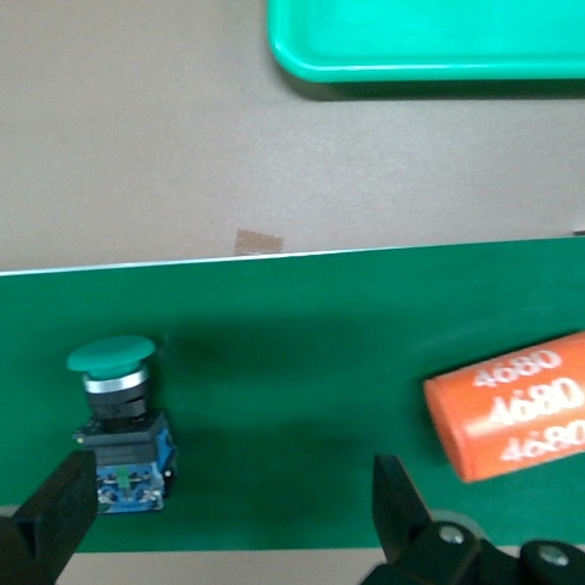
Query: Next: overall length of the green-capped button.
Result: approx. 4.0 cm
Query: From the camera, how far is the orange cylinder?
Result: approx. 19.4 cm
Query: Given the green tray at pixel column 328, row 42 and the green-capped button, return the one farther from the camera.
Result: the green tray
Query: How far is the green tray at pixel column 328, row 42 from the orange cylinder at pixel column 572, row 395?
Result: approx. 22.7 cm
